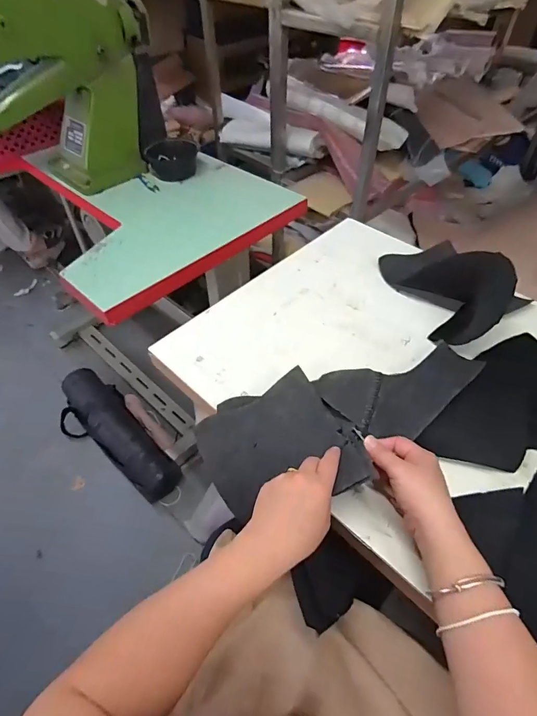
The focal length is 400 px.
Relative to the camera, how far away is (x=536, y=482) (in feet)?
1.564

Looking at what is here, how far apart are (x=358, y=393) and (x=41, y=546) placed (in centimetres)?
113.9

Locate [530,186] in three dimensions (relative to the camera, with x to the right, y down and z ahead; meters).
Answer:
(1.317, -0.865, 2.001)

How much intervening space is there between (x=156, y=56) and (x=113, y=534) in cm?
213.5

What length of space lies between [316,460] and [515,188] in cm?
219.0

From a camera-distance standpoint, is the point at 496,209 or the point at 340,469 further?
the point at 496,209

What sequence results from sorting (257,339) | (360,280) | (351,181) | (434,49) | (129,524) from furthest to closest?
(434,49)
(129,524)
(351,181)
(360,280)
(257,339)

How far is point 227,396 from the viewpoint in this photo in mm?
565

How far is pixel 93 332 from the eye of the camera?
1.575m

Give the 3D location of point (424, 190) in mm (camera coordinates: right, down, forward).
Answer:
(799, -857, 2033)

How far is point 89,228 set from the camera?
1091 millimetres

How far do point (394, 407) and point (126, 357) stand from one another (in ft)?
4.014

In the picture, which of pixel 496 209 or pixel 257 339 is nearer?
pixel 257 339

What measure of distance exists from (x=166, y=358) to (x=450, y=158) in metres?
1.319

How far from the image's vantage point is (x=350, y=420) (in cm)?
48.0

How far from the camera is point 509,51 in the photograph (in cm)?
168.0

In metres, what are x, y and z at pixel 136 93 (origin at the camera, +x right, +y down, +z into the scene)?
(-0.303, -0.607, 0.915)

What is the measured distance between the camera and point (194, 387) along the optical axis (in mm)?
579

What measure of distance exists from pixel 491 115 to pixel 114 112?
1353 mm

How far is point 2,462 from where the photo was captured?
1232mm

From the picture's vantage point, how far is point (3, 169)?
1073 mm

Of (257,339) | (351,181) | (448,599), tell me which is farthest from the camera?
(351,181)

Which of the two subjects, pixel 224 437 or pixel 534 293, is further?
pixel 534 293
